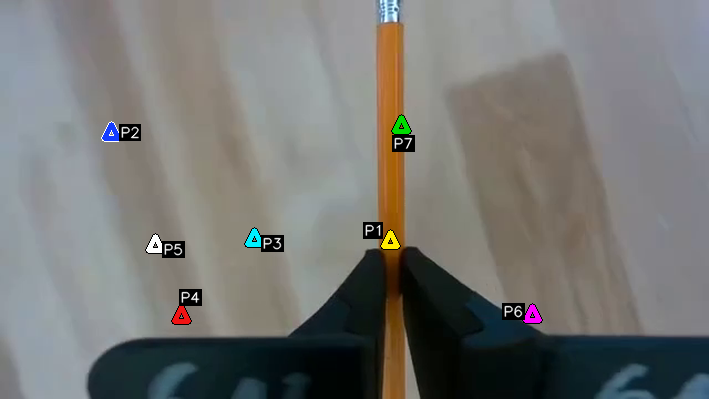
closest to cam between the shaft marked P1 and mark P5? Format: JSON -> {"result": "shaft marked P1"}
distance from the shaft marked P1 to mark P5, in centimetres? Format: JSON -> {"result_cm": 12.9}
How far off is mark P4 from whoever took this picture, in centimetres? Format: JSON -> {"result_cm": 17.2}
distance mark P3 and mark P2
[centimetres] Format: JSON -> {"result_cm": 8.9}
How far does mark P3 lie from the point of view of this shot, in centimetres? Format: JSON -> {"result_cm": 16.1}
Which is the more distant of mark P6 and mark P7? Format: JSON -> {"result": "mark P6"}
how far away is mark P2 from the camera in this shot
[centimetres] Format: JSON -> {"result_cm": 17.2}
